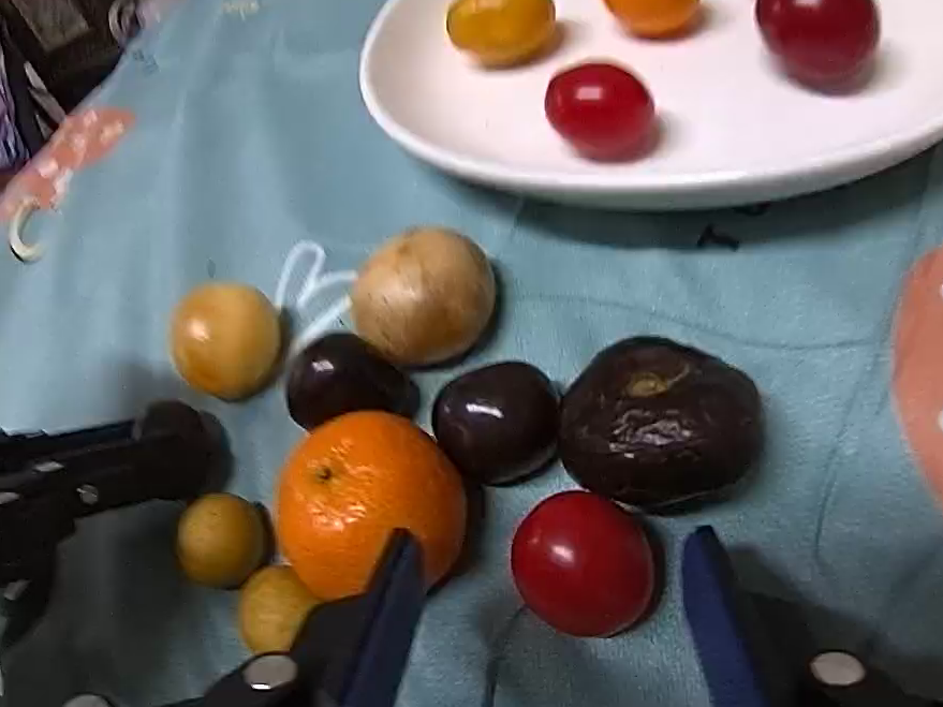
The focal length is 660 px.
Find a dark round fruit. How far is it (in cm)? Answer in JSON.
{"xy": [496, 415], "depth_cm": 15.1}
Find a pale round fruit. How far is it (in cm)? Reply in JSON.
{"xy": [227, 333], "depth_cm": 18.8}
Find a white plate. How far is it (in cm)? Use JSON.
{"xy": [746, 134], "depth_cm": 19.1}
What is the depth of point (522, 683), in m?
0.134
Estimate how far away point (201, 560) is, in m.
0.158
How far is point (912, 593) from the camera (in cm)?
11.7
